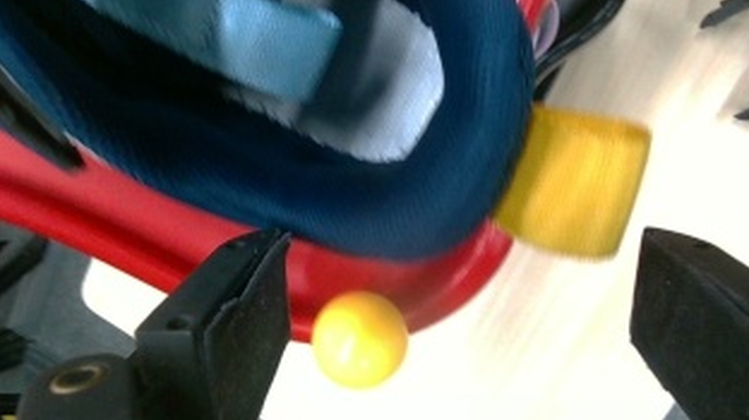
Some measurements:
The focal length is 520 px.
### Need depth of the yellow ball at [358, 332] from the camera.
Somewhere near 159 millimetres.

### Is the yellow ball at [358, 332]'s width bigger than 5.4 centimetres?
No

